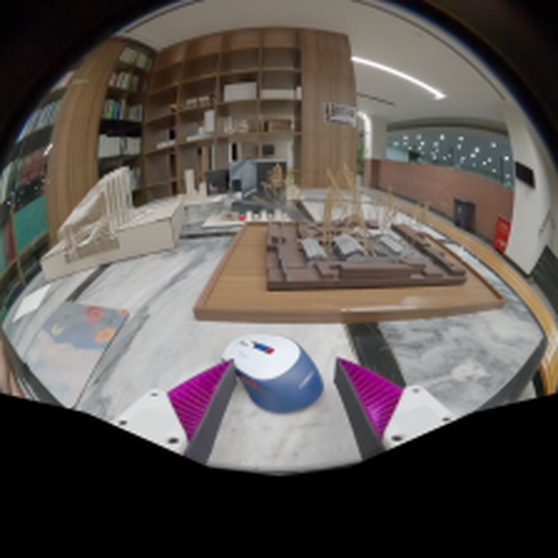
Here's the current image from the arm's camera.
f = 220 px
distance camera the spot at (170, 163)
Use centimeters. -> Somewhere near 305.1 cm.
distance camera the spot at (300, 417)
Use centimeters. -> Somewhere near 16.9 cm.
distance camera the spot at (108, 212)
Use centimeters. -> Somewhere near 41.3 cm.
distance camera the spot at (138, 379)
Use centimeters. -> Somewhere near 18.8 cm.
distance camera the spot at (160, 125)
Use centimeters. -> Somewhere near 227.0 cm.
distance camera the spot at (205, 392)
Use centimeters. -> Somewhere near 11.0 cm.
